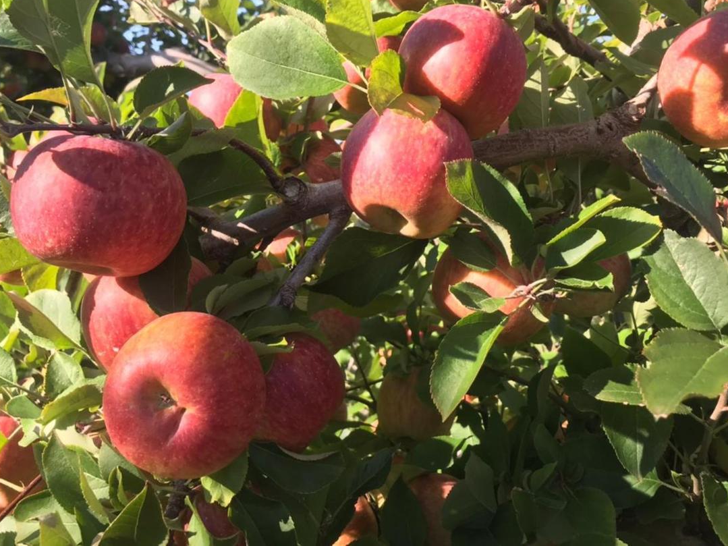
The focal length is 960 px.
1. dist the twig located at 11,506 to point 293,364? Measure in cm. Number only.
18.0
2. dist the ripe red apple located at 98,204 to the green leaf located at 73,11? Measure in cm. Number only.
10.4
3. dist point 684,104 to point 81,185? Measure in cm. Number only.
30.7
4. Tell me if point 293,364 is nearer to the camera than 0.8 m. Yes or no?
Yes
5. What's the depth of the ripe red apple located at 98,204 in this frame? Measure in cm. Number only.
43.3
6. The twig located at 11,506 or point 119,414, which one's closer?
point 119,414
